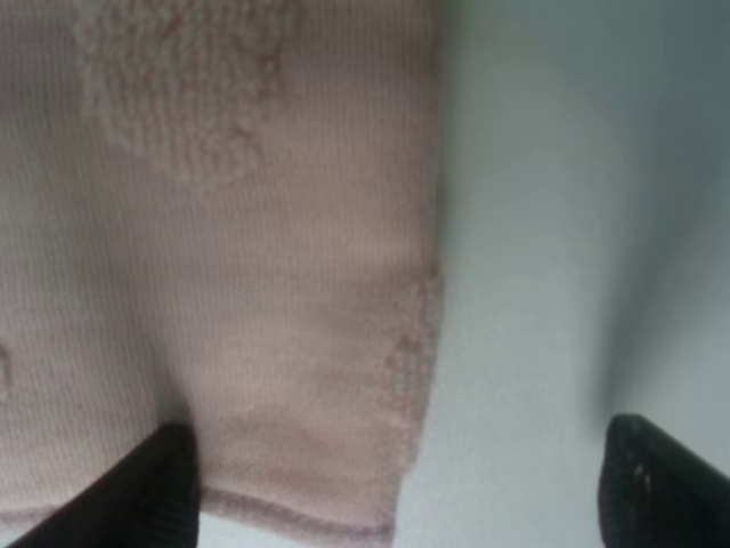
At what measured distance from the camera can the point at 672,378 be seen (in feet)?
0.408

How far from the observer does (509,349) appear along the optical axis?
12.0 centimetres

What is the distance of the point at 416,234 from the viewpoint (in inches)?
4.24

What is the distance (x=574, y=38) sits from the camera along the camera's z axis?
102mm

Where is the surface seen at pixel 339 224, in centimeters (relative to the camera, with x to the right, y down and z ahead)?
(-0.5, -0.8, 10.5)

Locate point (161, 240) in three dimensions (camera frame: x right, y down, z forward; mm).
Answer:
(-32, -6, 105)

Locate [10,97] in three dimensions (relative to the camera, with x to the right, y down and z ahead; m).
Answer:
(-0.050, -0.025, 0.096)

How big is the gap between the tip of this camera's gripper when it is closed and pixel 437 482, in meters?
0.013

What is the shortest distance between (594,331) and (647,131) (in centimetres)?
3.4

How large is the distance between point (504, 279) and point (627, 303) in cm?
2.2

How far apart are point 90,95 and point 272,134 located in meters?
0.025

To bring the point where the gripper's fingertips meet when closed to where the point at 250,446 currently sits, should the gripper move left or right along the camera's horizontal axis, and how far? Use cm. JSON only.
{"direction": "left", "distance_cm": 2.4}

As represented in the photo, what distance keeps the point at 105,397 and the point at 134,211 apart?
0.104 feet

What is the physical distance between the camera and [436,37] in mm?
99

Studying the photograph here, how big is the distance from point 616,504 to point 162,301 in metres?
0.081

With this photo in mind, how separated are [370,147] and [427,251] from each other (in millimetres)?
19

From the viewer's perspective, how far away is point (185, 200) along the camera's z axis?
0.338 ft

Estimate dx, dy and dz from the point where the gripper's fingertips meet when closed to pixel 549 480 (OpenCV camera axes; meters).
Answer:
(0.030, 0.008, 0.007)

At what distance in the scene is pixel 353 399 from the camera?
117 mm

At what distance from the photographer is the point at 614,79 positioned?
10.4cm

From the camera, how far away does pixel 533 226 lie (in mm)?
112
